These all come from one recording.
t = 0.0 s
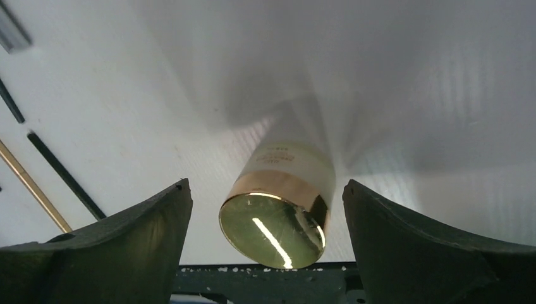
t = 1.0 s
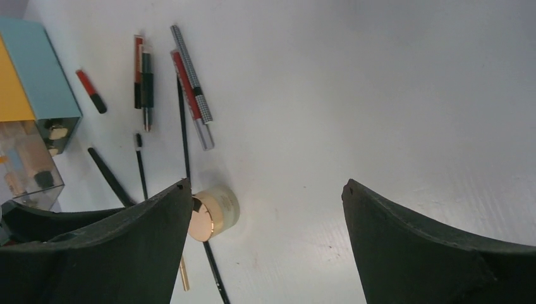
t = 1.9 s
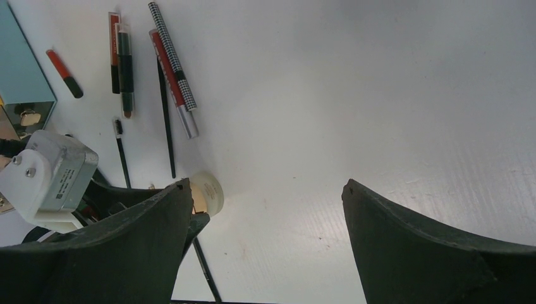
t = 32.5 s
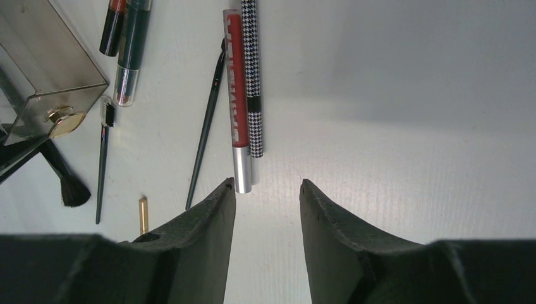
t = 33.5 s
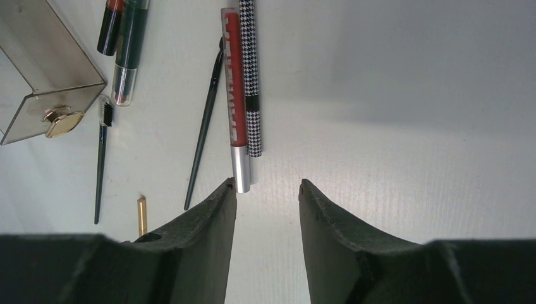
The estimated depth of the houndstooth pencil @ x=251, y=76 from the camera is 18 cm.
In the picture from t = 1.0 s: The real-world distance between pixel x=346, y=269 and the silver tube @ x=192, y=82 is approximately 27 cm.
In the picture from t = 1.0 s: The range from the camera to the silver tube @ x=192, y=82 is 33 cm.
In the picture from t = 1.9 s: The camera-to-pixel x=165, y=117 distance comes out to 34 cm.
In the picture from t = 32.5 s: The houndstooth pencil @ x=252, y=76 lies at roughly 19 cm from the camera.
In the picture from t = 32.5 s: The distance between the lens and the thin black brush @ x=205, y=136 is 23 cm.
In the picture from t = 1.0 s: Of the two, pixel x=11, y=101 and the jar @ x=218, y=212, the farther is pixel x=11, y=101.
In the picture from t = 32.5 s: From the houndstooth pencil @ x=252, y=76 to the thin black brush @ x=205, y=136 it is 7 cm.
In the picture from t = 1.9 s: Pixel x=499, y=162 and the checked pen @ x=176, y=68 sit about 31 cm from each other.
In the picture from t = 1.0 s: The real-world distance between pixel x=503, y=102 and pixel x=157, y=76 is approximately 38 cm.
